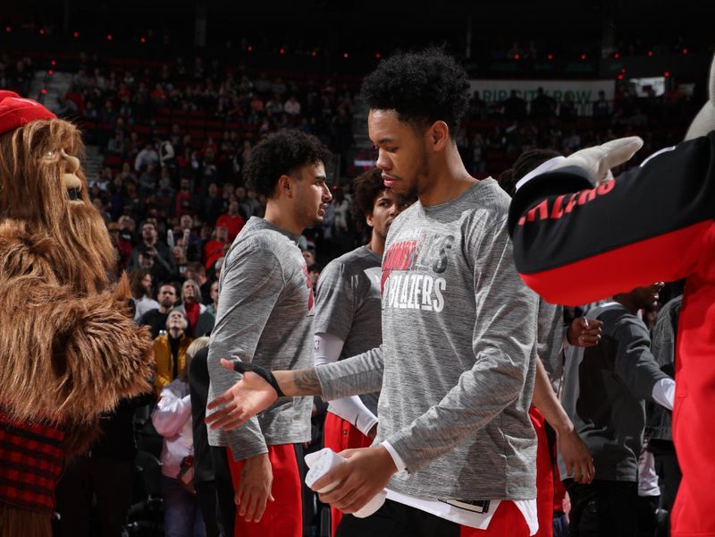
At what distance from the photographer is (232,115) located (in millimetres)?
20219

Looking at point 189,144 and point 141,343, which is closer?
point 141,343

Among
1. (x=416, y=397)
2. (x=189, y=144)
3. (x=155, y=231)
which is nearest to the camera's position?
(x=416, y=397)

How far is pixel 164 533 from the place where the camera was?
571 cm

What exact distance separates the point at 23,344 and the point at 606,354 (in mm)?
2809

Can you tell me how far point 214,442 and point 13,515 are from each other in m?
1.33

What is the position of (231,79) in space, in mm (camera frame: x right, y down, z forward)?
(-3200, -4817, 21453)

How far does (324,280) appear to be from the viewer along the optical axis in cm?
373

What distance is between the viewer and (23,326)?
1670 millimetres

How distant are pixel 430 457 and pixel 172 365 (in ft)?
18.4

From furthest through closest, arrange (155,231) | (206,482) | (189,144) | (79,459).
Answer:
(189,144)
(155,231)
(79,459)
(206,482)

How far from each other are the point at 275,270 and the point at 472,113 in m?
19.3

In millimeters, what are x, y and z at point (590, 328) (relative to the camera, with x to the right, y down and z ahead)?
(940, 240, 3398)

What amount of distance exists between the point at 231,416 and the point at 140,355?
0.35m

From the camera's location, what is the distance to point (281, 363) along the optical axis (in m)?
3.09

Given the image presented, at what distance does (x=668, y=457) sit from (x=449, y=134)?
2730 mm

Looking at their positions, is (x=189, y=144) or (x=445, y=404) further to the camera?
(x=189, y=144)

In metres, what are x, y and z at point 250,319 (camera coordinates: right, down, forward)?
(-0.37, 0.18, 2.94)

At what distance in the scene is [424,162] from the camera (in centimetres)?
226

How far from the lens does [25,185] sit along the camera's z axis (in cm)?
188

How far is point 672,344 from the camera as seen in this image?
14.4 feet

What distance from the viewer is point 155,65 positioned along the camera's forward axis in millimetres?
22062

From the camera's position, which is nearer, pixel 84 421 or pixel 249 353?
pixel 84 421
